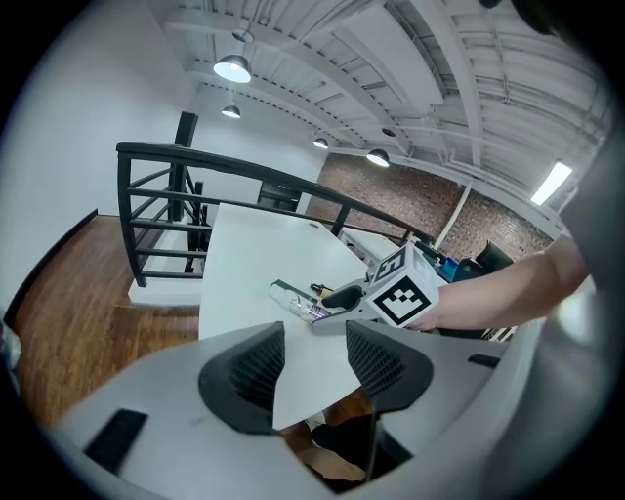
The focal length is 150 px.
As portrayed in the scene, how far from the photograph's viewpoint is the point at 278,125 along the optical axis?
173.68 inches

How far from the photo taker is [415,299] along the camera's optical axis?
0.145 m

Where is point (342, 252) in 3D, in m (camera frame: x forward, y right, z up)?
(0.689, 0.127, -0.033)

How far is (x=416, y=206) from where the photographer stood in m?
3.363

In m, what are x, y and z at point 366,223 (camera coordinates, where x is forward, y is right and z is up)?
(4.571, 1.645, 0.713)

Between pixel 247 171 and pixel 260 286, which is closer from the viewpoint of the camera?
pixel 260 286

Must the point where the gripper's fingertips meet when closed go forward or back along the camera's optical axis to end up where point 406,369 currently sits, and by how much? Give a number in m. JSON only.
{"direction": "back", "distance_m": 0.061}

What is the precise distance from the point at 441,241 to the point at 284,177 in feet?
12.219

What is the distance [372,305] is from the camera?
0.165m

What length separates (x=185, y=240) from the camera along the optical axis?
5.184 feet

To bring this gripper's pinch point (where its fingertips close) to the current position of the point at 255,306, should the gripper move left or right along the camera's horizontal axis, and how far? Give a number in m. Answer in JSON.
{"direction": "left", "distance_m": 0.128}

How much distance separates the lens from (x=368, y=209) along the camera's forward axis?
1.259 m

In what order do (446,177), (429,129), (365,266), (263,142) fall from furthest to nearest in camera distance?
(263,142), (446,177), (429,129), (365,266)

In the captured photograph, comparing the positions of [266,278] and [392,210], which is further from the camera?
[392,210]

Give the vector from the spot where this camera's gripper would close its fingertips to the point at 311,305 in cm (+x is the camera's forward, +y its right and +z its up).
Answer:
(17.3, -1.7, -6.6)

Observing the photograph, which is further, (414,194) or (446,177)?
(414,194)

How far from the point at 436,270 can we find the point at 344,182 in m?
4.956

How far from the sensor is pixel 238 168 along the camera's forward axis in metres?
0.645

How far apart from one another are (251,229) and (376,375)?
1.860ft

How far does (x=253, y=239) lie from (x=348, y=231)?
0.777 meters

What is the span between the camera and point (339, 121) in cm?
378.5

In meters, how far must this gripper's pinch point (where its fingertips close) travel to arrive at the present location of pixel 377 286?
0.089

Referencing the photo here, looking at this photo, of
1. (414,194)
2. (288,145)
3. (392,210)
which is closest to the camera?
(414,194)

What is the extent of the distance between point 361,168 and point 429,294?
564.4cm

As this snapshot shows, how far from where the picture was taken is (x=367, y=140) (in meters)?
4.418

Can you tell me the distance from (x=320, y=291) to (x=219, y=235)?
0.356 metres

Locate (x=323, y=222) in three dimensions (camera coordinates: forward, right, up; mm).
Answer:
(1111, 64, 176)
